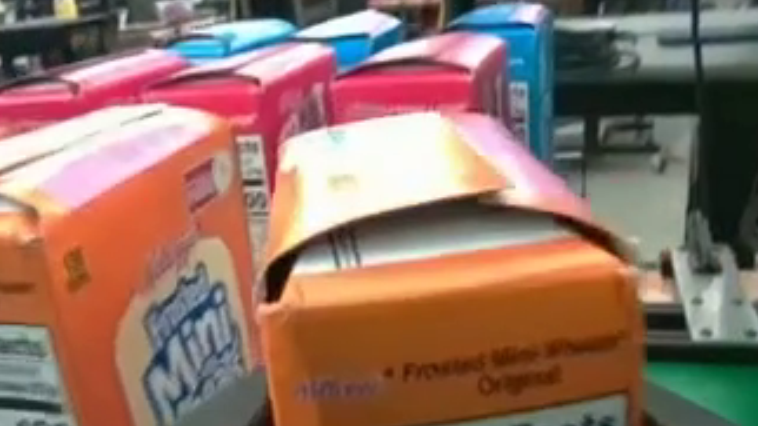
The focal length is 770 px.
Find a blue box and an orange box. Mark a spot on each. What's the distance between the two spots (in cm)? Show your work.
Blue box: at (519, 22), depth ≈ 30.0 cm
Orange box: at (450, 314), depth ≈ 7.7 cm
Difference across the image ≈ 11.2 cm
Depth difference = 30.0 - 7.7 = 22.3 cm
Distance = √(difference across the image² + depth difference²) = √(11.2² + 22.3²) = 25.0 cm
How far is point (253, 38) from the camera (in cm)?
34.6
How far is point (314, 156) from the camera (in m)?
0.117
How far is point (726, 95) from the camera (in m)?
0.773
